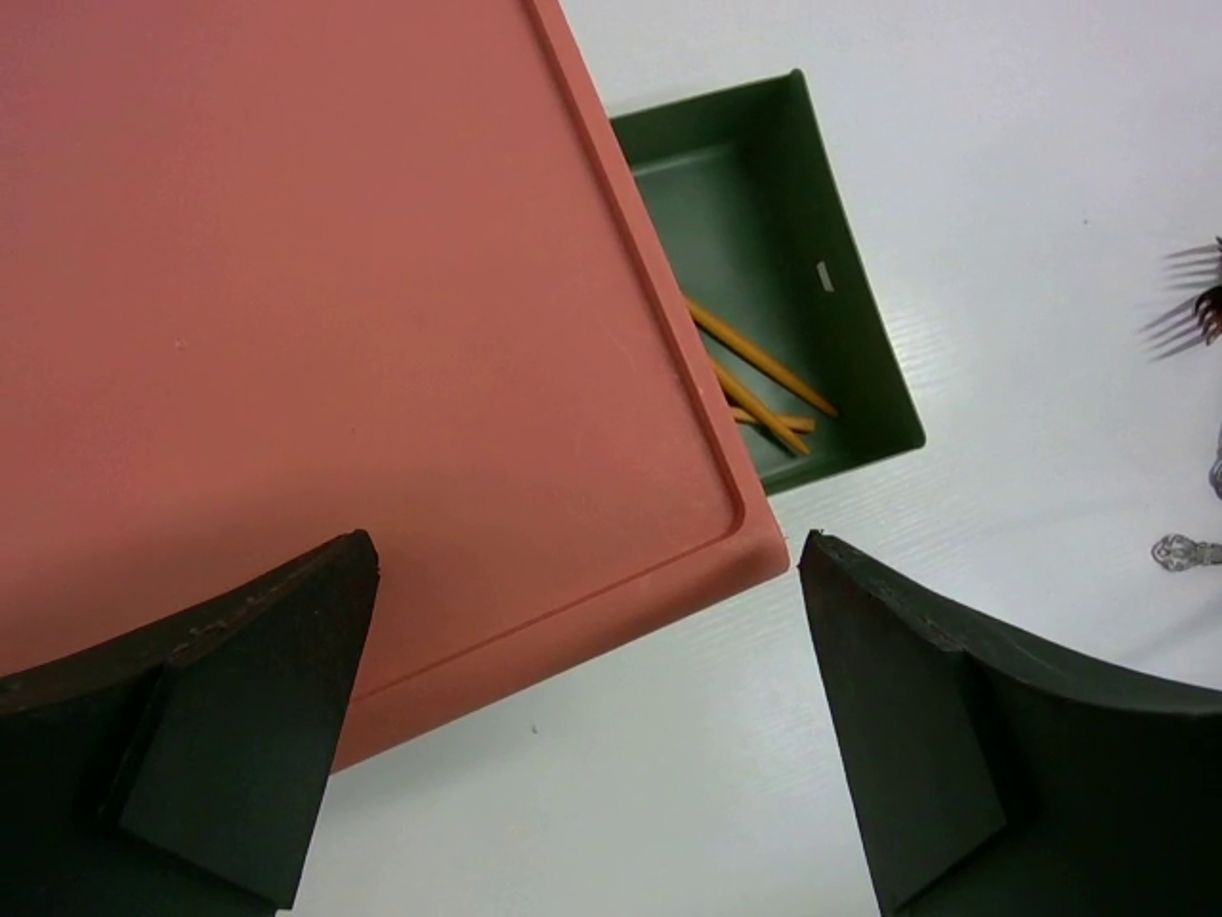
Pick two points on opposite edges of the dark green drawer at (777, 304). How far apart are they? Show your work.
Actual span: about 19.7 cm
Opposite edges: (706, 94), (835, 474)
Apparent span = sqrt((835 - 706)^2 + (474 - 94)^2) = 401 px
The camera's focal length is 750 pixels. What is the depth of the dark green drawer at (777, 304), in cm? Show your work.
Depth = focal length * actual span / apparent span = 750 * 19.7 / 401 = 36.8 cm
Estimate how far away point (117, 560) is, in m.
0.148
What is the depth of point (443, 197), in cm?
16.1
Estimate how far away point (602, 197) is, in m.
0.166
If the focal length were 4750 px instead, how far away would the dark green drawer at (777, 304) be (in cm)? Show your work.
Depth = focal length * actual span / apparent span = 4750 * 19.7 / 401 = 233.4 cm
